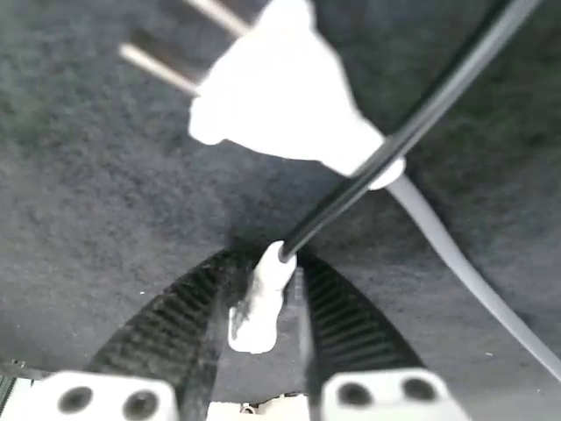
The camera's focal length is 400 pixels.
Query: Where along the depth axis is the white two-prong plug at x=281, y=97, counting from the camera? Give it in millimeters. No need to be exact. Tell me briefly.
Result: Estimated at 70 mm.
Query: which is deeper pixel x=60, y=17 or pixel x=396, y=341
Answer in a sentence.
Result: Pixel x=396, y=341, it's more distant.
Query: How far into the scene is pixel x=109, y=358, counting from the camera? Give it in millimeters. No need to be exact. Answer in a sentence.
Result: The camera is 84 mm from pixel x=109, y=358.
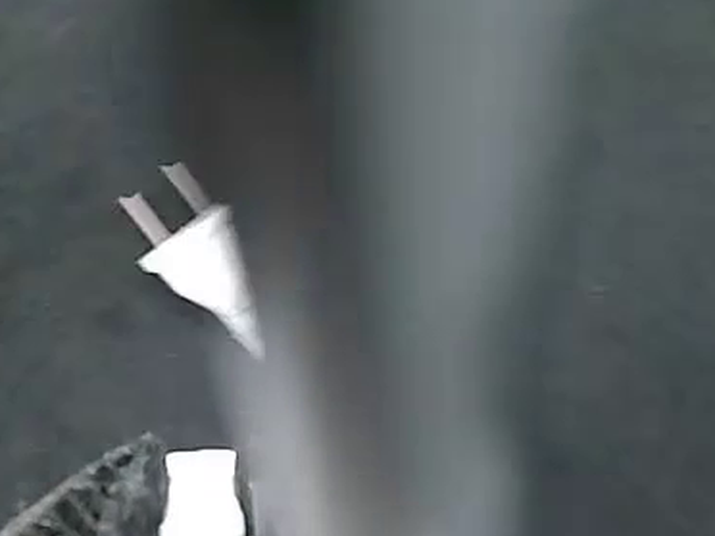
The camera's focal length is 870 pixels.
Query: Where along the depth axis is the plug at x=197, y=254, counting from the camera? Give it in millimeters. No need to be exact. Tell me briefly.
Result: Estimated at 204 mm.
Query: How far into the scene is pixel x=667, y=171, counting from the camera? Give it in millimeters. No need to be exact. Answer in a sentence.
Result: The camera is 236 mm from pixel x=667, y=171.
